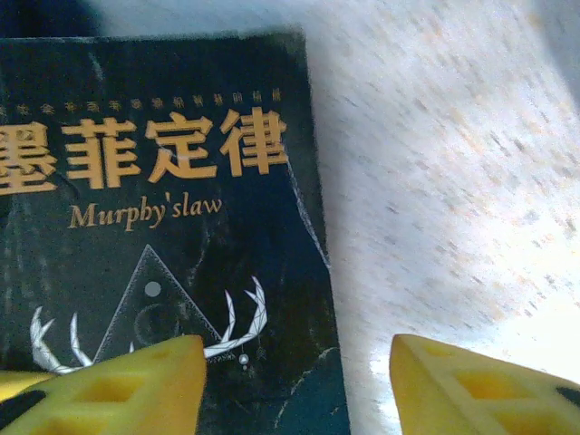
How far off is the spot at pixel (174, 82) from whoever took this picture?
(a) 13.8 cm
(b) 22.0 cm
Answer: a
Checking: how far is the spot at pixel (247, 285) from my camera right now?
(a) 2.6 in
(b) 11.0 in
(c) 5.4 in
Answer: c
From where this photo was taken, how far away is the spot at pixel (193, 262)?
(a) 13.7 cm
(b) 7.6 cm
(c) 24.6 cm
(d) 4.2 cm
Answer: a
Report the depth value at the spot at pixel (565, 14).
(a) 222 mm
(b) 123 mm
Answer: b
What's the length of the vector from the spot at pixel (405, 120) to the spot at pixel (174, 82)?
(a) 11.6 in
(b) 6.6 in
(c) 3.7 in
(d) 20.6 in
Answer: c
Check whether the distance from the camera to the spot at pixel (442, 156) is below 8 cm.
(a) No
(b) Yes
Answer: a
